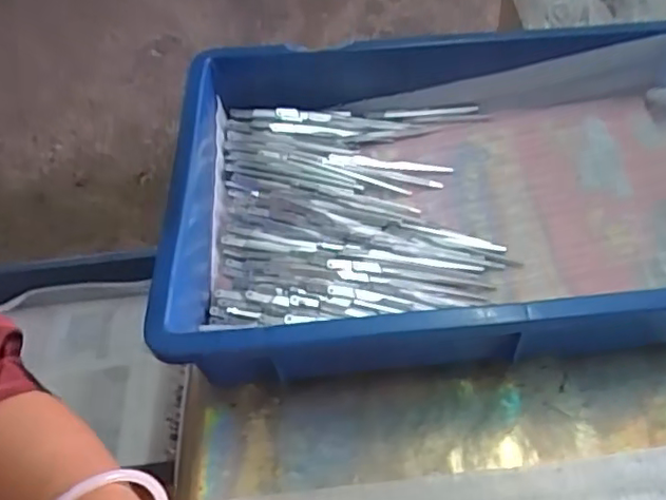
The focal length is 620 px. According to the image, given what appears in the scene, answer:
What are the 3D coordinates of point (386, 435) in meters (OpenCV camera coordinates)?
(0.034, 0.116, 0.379)

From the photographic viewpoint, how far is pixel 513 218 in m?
0.473

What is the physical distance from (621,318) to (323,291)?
0.613ft

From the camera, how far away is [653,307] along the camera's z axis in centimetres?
33.5

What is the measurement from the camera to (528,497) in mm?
344

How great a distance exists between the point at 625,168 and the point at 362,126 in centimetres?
22.4

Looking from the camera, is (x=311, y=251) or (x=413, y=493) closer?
(x=413, y=493)

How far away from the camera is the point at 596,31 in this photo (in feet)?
1.682

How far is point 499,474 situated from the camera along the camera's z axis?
0.354 meters

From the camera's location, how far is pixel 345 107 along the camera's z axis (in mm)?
552

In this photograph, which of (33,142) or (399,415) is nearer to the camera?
(399,415)

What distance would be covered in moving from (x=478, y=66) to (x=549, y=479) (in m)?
0.340

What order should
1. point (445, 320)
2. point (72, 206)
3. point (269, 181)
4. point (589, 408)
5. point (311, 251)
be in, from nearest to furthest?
point (445, 320) < point (589, 408) < point (311, 251) < point (269, 181) < point (72, 206)

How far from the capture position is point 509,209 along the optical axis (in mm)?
479

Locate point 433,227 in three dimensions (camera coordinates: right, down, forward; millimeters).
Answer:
(78, -17, 472)

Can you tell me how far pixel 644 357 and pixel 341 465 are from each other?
0.213 m

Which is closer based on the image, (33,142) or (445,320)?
(445,320)

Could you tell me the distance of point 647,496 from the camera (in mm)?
334

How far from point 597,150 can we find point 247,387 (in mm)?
346

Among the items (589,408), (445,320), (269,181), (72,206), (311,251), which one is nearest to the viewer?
(445,320)

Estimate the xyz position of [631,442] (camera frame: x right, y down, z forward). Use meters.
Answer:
(0.182, 0.117, 0.356)

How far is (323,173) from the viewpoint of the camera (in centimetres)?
50.4

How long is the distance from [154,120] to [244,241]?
1.144m
